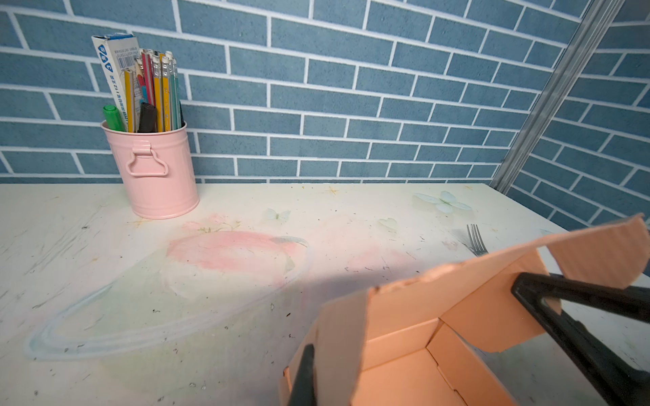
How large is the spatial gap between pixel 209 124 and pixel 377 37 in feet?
1.09

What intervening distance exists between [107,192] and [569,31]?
3.146ft

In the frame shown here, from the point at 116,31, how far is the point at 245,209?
29.0 centimetres

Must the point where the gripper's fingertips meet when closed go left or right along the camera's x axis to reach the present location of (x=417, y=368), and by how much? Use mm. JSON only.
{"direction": "right", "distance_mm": 94}

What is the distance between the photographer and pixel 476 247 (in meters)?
0.38

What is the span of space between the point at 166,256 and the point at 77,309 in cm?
8.9

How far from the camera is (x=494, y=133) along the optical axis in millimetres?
583

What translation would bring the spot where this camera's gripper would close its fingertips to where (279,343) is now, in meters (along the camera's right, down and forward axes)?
(-0.034, 0.058, 0.125)

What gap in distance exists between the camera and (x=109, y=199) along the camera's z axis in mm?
370

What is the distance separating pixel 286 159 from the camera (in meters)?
0.48

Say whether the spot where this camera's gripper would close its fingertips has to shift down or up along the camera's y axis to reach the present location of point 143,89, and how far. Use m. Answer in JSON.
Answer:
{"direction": "up", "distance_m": 0.198}

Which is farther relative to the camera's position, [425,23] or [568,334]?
[425,23]

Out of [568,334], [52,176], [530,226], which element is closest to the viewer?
[568,334]

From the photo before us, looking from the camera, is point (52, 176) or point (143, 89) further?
point (52, 176)

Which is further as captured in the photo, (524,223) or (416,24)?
(524,223)

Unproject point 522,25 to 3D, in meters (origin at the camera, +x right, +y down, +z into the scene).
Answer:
(0.413, -0.369, 0.459)

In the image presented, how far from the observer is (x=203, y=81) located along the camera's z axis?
0.37m

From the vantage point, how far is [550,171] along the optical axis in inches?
22.52

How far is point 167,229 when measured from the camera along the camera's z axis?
1.081 ft

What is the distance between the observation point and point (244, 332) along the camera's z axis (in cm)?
22.3

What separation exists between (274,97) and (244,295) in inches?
12.81

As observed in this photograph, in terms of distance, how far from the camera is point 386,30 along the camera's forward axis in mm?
399

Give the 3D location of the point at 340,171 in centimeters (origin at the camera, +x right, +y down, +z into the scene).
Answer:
(5.5, -10.7, 52.5)

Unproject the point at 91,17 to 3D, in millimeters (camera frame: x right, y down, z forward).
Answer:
(-301, -258, 308)

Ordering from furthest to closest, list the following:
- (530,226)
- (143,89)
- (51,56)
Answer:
(530,226), (51,56), (143,89)

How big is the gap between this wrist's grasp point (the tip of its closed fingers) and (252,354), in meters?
0.14

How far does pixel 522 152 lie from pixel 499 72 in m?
0.23
